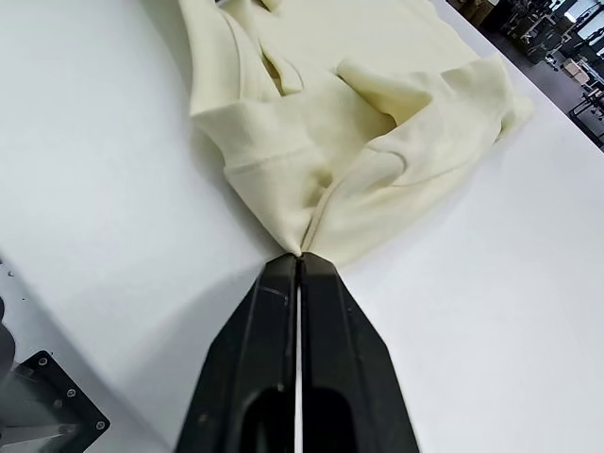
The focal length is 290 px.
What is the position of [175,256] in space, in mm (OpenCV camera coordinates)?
(-39, 4, 88)

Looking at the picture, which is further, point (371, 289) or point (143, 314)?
point (371, 289)

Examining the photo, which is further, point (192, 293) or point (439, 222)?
point (439, 222)

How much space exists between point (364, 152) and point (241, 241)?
0.198ft

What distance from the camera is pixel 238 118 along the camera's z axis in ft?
0.313

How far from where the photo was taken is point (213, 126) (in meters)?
0.098

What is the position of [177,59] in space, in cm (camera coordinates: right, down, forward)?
(-5.4, -7.9, 12.5)

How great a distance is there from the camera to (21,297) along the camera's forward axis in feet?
0.229

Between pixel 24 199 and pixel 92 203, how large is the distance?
0.053ft

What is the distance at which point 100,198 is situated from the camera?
8.7 cm

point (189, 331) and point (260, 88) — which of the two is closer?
point (189, 331)

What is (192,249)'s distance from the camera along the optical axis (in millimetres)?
90

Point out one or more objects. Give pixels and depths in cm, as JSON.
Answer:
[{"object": "pale yellow fabric T-shirt", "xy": [378, 124], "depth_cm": 15.5}, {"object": "smooth white table", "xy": [86, 170], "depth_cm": 8.9}]

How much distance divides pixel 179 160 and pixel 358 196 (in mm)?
67

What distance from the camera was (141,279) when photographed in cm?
8.1

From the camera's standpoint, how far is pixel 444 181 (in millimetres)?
146

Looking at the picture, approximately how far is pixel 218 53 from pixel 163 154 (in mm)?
49

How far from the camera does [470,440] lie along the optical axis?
0.327 feet
